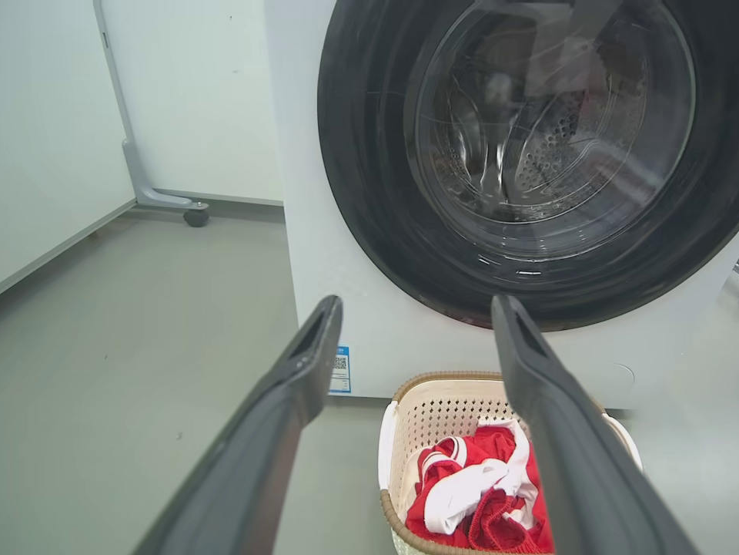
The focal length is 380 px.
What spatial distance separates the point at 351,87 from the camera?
0.381m

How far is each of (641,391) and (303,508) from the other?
566mm

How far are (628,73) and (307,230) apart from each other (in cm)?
40.6

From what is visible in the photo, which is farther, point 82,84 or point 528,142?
point 82,84

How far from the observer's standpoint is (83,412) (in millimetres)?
633

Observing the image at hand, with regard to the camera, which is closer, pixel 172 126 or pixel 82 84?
pixel 82 84

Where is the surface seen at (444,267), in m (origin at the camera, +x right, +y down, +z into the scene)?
(0.094, -0.013, 0.462)

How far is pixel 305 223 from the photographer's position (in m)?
0.490

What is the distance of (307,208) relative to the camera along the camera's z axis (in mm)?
480

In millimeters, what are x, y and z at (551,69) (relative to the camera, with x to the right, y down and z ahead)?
(196, -225, 386)

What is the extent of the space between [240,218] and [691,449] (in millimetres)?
1328

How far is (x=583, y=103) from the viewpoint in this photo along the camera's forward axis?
398 mm

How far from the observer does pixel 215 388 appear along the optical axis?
0.685 m

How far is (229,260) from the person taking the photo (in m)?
1.063

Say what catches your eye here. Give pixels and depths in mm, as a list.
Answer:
- basket [440, 400]: 532 mm

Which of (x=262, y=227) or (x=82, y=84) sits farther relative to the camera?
(x=262, y=227)

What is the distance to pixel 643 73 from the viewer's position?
35.9 centimetres
